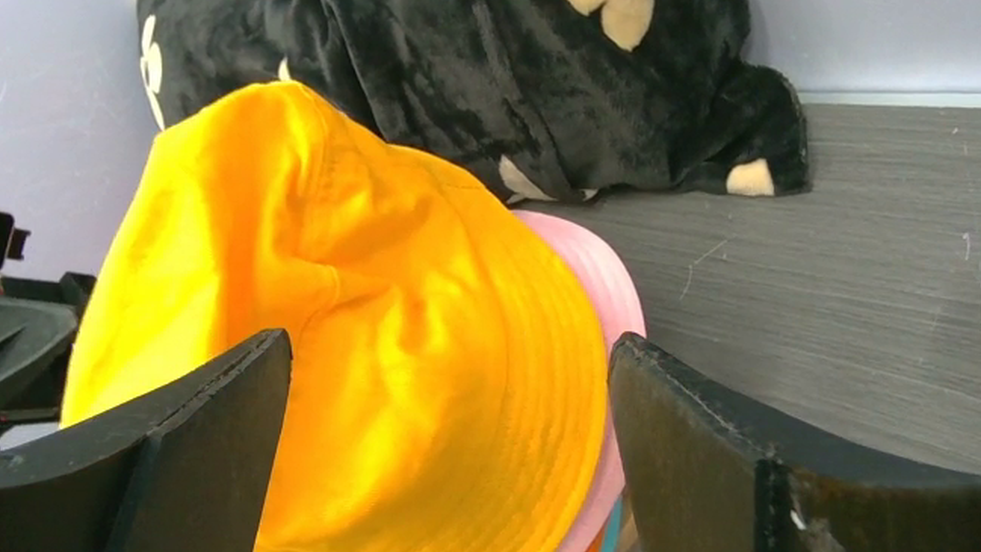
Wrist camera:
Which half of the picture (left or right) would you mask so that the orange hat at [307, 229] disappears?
left
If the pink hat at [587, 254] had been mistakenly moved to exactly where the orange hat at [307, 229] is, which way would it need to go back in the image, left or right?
right
